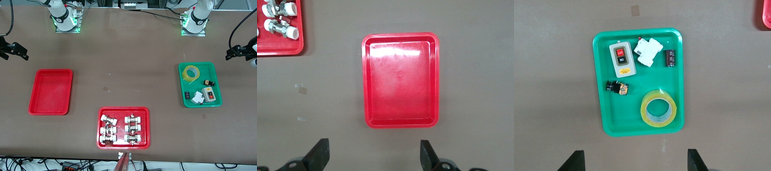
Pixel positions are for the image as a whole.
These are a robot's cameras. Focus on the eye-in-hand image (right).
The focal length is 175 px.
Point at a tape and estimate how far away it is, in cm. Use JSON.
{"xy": [658, 108], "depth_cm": 58.5}
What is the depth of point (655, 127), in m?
0.59
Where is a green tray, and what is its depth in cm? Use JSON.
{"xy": [600, 90], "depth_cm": 53.4}
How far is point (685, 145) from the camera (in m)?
0.62
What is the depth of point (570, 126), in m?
0.59
